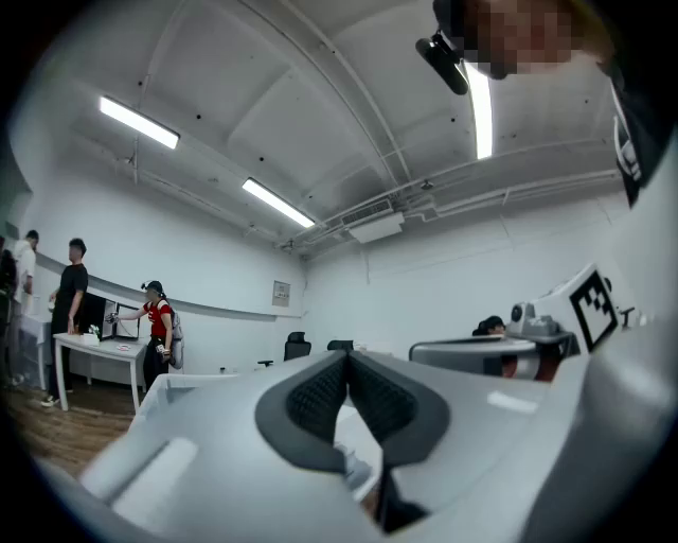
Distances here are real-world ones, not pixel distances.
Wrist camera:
How long would a straight line from the spot at pixel [235, 241] to the spot at pixel [358, 212] be?
=> About 2.35 meters.
What's the depth to the spot at pixel [374, 252]?
=> The depth is 3.15 meters.
Depth reading at the spot at pixel [308, 346]?
=> Roughly 2.02 meters.
Looking at this photo, what's the depth of the spot at pixel [235, 241]?
=> Depth: 2.72 meters.
What's the distance from my viewpoint to the spot at pixel [358, 212]?
=> The depth is 2.45 meters.
What distance separates the spot at pixel [442, 249] from the camera?
=> 2.46 meters from the camera.
Let me know whether the spot at pixel [224, 246] is farther from the camera than 1.7 meters.
=> Yes
